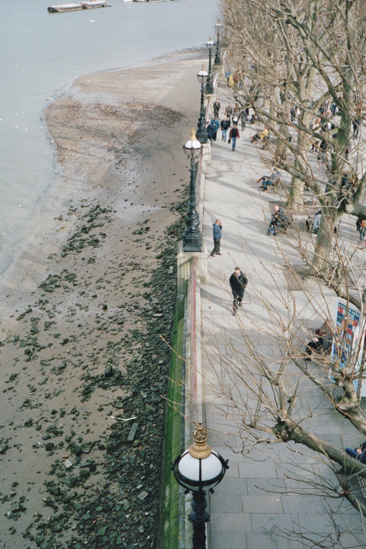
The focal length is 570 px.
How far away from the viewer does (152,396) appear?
12519mm

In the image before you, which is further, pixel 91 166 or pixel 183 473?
pixel 91 166

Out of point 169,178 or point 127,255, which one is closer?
point 127,255

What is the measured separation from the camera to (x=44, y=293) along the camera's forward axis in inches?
704

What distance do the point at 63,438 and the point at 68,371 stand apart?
2.33 metres

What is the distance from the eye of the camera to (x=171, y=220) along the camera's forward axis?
21879 millimetres

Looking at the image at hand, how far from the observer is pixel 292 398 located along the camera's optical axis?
600 cm

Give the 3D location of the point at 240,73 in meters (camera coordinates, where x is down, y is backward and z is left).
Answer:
(-7.03, -20.48, -2.01)

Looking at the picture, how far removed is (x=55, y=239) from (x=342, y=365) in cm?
1534

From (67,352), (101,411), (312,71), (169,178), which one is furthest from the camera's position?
(169,178)

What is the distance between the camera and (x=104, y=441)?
37.7 feet

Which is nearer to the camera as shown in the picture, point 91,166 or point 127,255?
point 127,255

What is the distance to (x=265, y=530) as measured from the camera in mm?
7810

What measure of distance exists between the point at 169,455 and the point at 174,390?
1801 mm

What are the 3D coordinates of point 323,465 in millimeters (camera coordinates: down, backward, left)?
(2993, -8854, -2206)

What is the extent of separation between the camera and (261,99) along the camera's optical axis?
34.9 m

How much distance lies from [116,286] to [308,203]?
6.42 m

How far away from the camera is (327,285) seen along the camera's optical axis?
23.6ft

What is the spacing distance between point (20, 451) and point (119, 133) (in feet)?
88.9

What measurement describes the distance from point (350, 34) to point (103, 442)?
8625mm

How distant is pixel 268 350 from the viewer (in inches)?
474

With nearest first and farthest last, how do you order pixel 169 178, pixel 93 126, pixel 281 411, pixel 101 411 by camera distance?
pixel 281 411 → pixel 101 411 → pixel 169 178 → pixel 93 126

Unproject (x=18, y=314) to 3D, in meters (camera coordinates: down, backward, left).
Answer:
(1.18, -16.80, 4.82)
